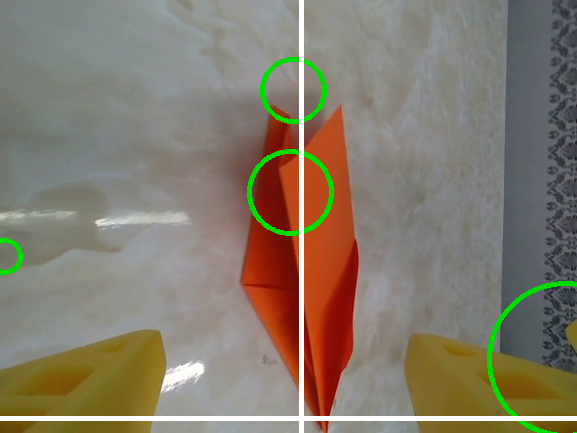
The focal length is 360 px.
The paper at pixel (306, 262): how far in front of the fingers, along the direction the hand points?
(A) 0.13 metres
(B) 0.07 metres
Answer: (B) 0.07 metres
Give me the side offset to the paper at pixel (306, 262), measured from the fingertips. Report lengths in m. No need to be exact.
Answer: right: 0.01 metres
